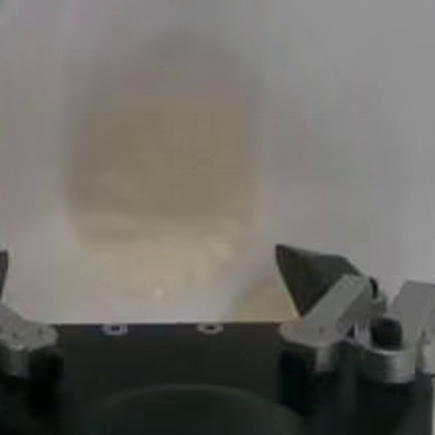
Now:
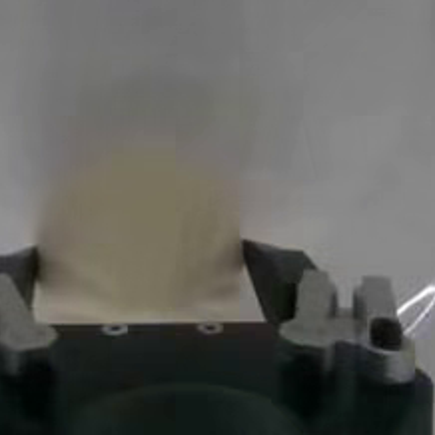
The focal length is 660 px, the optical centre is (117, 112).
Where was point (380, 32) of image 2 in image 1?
out of view
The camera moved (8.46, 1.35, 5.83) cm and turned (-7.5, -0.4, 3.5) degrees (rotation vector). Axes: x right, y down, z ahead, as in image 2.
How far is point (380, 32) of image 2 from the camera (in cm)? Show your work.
Same point in image 1: out of view, so can't triangulate
Estimated depth ≈ 24.9 cm
